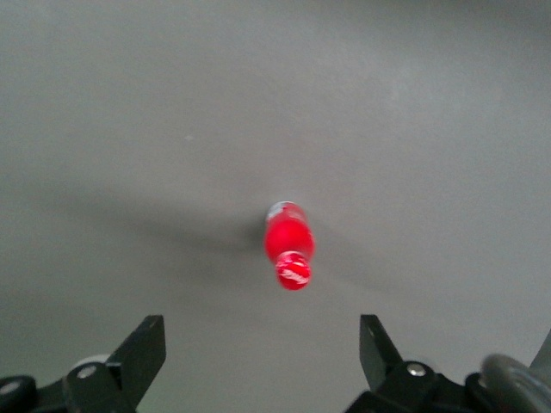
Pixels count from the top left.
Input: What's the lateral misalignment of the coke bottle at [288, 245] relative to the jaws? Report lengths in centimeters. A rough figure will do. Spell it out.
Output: Right by two centimetres.
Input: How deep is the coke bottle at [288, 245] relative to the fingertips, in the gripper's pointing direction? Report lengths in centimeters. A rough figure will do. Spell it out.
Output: Fourteen centimetres.
